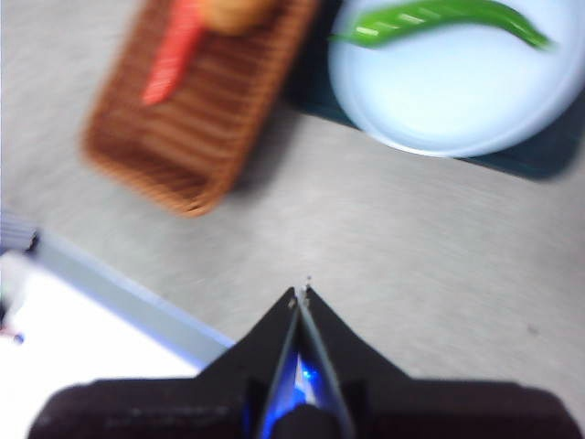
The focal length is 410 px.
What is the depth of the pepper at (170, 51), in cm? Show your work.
True size ≈ 3.5 cm
Edges: (159, 48), (189, 58)
Size in the image = sqrt((189 - 159)^2 + (58 - 48)^2) = 32 px
Depth = focal length * true size / size in the image = 410 * 3.5 / 32 = 44.8 cm
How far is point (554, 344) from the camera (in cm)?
30.5
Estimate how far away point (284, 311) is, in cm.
10.9
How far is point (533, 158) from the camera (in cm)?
32.8
